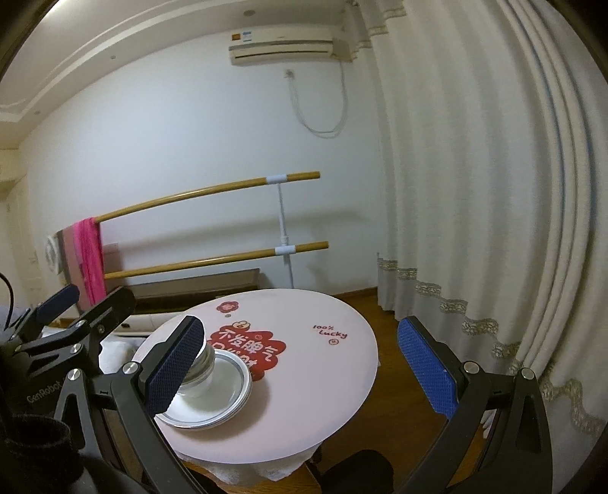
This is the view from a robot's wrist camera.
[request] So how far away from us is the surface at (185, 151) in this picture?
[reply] 1.58 m
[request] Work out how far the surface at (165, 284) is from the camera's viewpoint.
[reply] 1.71 m
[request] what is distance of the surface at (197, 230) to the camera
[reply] 1.73 m
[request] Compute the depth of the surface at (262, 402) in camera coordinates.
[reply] 0.34 m
